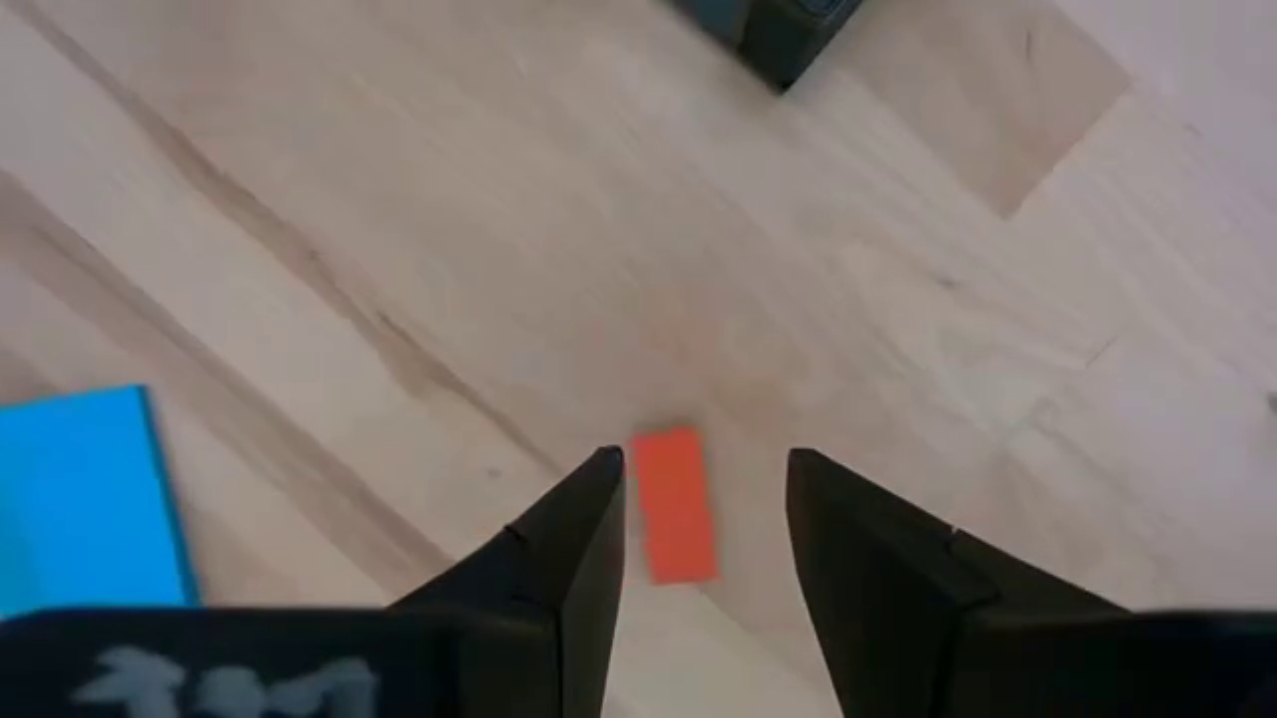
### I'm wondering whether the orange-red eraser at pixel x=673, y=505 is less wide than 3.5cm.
Yes.

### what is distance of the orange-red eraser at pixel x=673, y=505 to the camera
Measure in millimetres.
191mm.

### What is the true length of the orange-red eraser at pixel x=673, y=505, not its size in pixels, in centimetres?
4.8cm.

